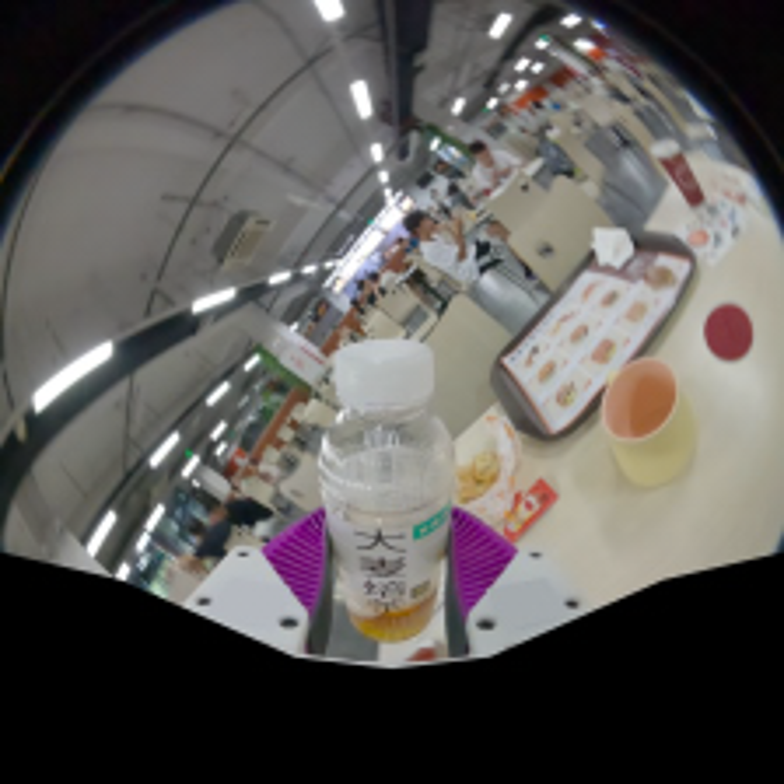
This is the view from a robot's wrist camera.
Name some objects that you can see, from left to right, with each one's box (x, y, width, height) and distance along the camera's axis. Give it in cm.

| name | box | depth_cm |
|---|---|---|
| food in paper wrapper | [458, 413, 64, 115] | 38.3 |
| brown serving tray | [490, 231, 206, 210] | 46.5 |
| red sauce packet | [504, 480, 52, 62] | 33.0 |
| crumpled white napkin | [592, 228, 42, 42] | 41.7 |

